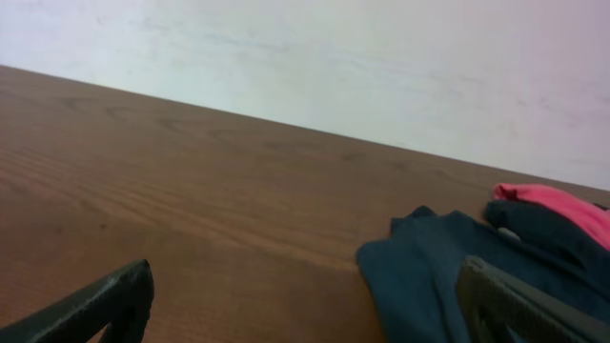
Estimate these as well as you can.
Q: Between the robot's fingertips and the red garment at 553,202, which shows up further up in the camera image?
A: The red garment at 553,202 is further up in the camera image.
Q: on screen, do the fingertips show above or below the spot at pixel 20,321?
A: In the picture, the fingertips are above the spot at pixel 20,321.
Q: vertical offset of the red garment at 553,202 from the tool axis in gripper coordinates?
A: You'd move 121 millimetres down.
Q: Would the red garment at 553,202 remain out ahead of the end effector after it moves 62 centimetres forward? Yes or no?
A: No
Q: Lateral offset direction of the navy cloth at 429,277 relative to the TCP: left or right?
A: That's right.
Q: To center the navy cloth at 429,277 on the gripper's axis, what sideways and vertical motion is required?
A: The gripper should go 109 millimetres right and 124 millimetres down.
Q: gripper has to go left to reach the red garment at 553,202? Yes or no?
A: No
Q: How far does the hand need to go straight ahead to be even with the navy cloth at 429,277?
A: It's 133 millimetres.
